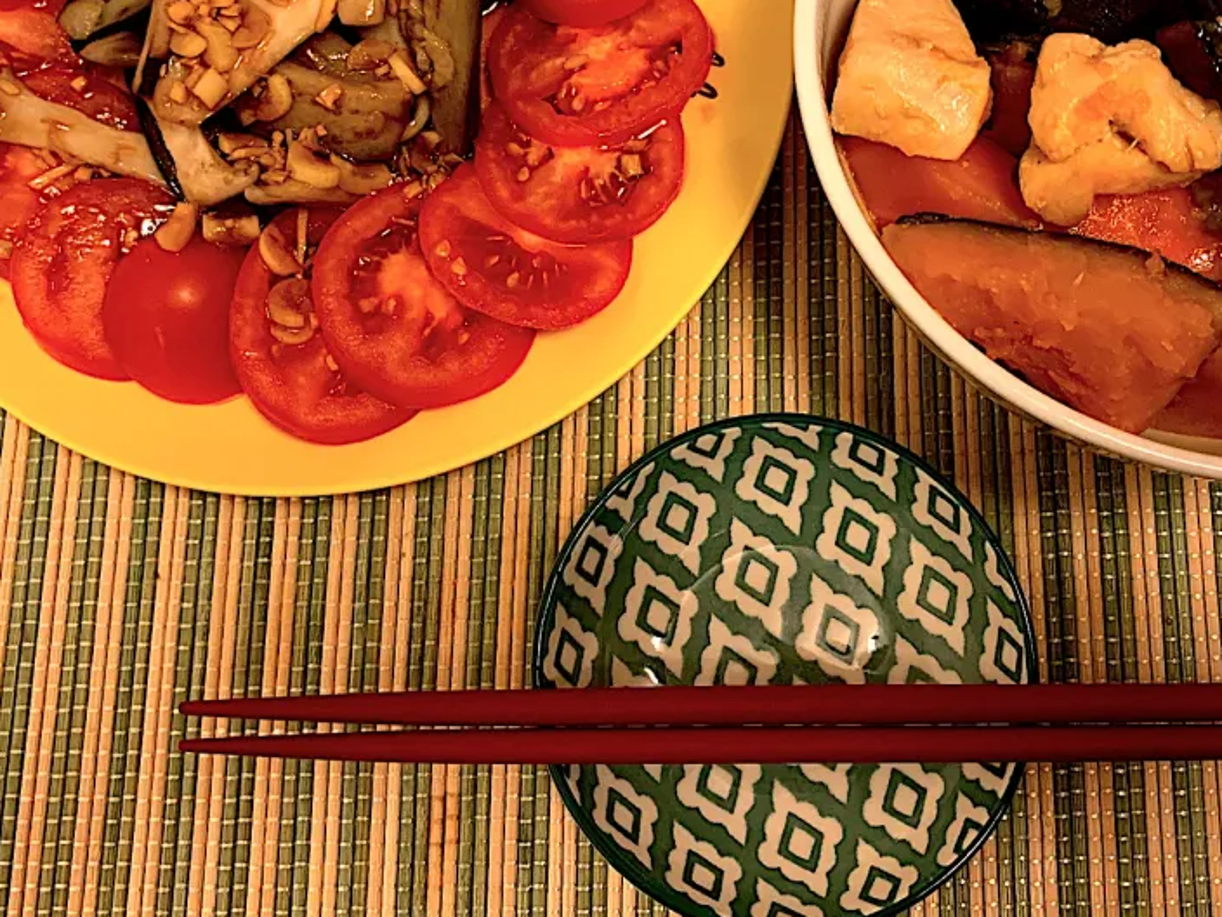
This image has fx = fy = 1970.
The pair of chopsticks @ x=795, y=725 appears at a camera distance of 14.2 inches.
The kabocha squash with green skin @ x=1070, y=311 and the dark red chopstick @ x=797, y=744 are 3.6 inches apart.
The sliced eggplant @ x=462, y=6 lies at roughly 16.8 inches from the camera.
